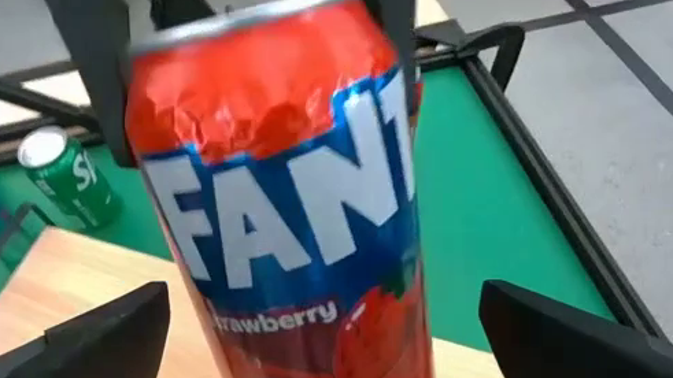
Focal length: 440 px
Prompt: Suppose a lens blur is added that grows stronger with distance from the camera. Which of the red can near (267, 118) or the green can near (63, 173) would be more blurred?
Response: the green can

Prompt: Is a left pan the correct fix for the green can near (63, 173) being off-centre?
Response: yes

Prompt: If the image were mirrored left to right before planning, on which side, right or left, would the green can near (63, 173) appear?
Response: right

